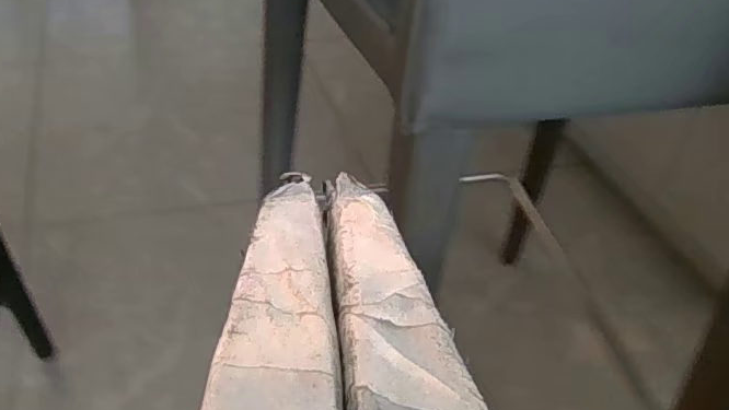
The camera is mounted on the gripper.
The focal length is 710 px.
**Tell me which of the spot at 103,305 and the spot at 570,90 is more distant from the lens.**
the spot at 103,305

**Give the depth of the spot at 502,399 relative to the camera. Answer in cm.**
94.0 centimetres

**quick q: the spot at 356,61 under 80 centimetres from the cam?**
no

